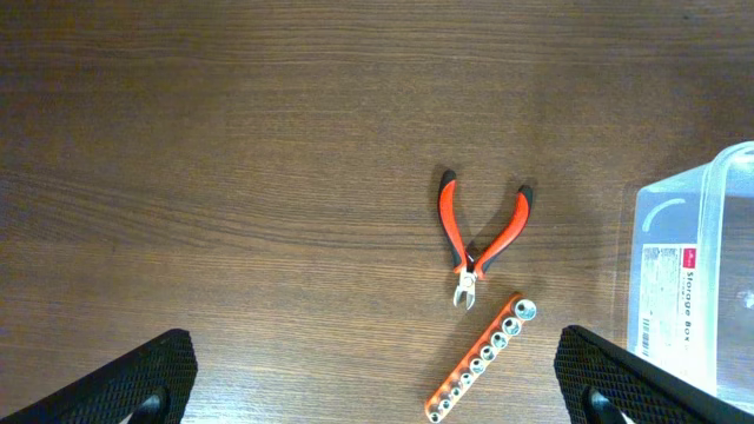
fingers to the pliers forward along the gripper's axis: 18.6 cm
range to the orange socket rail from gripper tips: 23.5 cm
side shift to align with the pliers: 7.4 cm to the right
